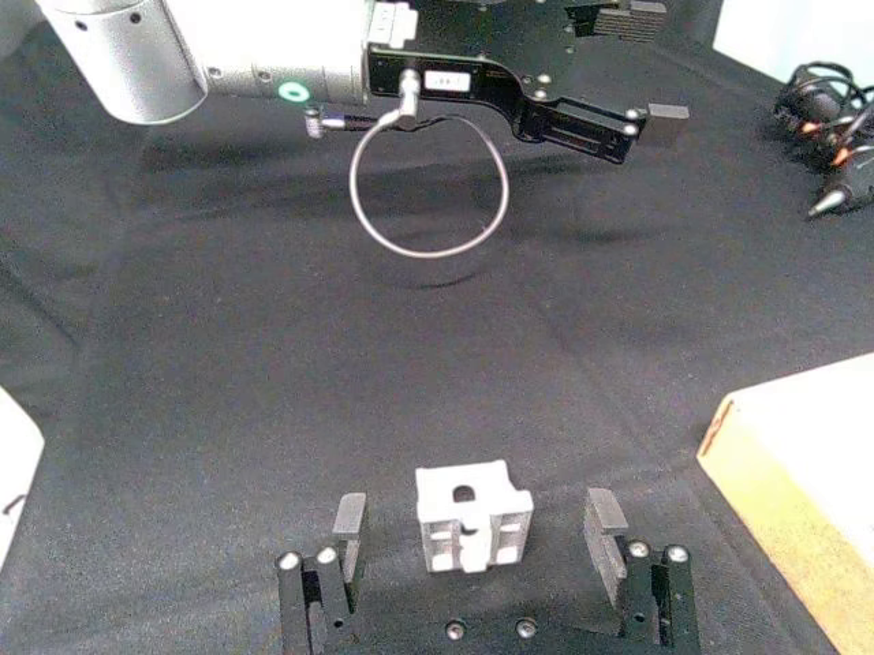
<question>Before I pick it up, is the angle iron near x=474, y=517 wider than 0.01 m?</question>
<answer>Yes.</answer>
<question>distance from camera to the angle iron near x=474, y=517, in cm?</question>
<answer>16.3 cm.</answer>
